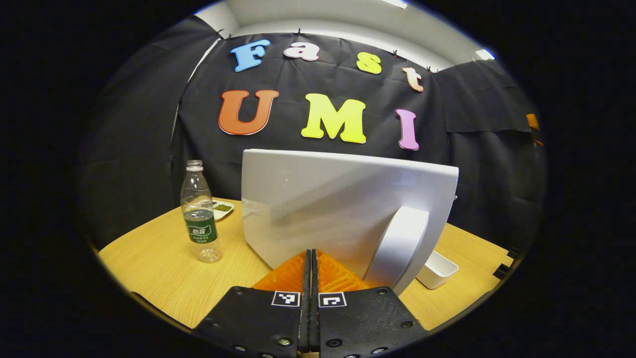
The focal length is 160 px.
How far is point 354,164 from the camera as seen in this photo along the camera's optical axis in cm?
13.2

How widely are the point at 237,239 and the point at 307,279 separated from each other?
0.311m

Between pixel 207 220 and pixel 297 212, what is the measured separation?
170 millimetres

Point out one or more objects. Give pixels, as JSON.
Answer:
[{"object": "water bottle", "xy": [199, 211]}]

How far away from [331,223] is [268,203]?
4.59 inches

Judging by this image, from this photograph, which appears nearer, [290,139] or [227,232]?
[227,232]

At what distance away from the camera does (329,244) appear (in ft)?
0.493

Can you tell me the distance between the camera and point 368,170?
124mm

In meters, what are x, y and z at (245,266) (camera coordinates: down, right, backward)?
(0.184, -0.134, -0.239)

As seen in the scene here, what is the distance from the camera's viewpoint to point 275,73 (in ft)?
2.131

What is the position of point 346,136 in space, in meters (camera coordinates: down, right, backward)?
(-0.253, 0.152, -0.766)

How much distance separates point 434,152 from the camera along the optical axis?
2.670 ft

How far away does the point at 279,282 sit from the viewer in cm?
8.7

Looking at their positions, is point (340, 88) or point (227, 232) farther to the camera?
point (340, 88)

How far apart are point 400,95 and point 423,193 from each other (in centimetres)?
104.2

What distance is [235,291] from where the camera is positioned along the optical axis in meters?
0.061

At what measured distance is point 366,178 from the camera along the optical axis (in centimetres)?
12.6

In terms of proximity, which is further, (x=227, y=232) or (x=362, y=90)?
(x=362, y=90)
